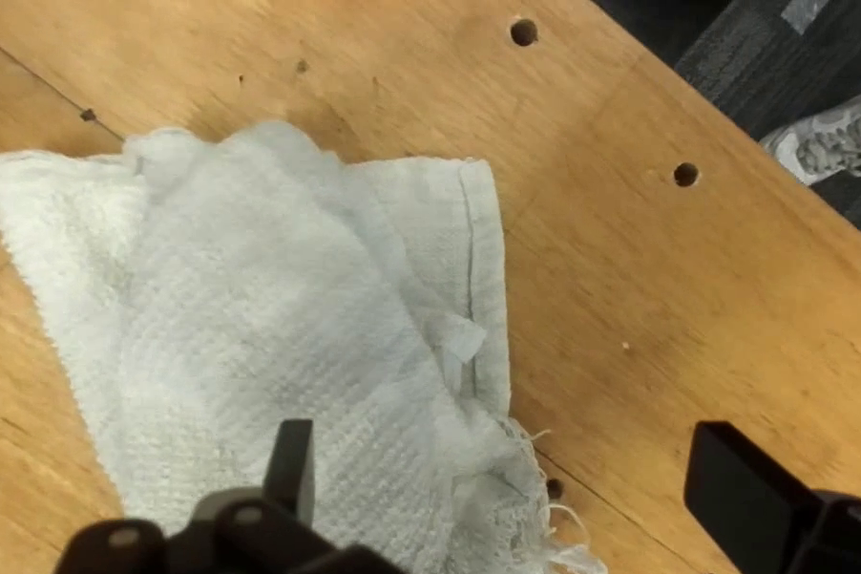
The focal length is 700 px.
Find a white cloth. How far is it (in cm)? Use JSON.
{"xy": [264, 280], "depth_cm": 21.2}
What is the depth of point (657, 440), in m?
0.285
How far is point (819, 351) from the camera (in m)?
0.279
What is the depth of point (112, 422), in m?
0.257
